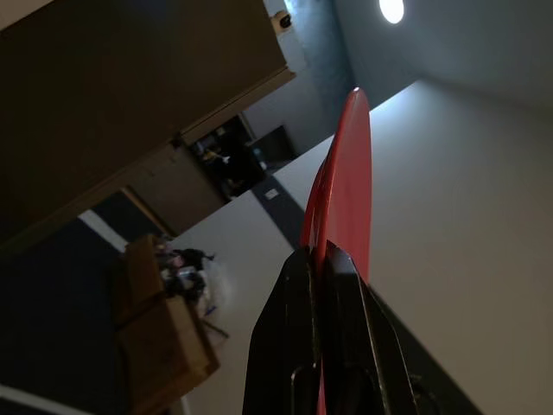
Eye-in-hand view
What's the range from the camera to the surface at (282, 280)?
0.085 m
Estimate the real-world distance between the surface at (225, 111) and the surface at (57, 58).
0.448 m
camera-to-surface at (225, 111) minus camera-to-surface at (57, 58)?
0.236 m
In three-dimensional space, how far apart are the surface at (347, 327) and the surface at (282, 280)?
0.020 m
which is nearer, the surface at (187, 127) or the surface at (347, 327)
The surface at (347, 327)
For this image, is the camera closer to the surface at (312, 308) or not, when compared with the surface at (264, 32)? True or false?
True
how far away is the surface at (264, 32) from the surface at (312, 308)
1.064 m
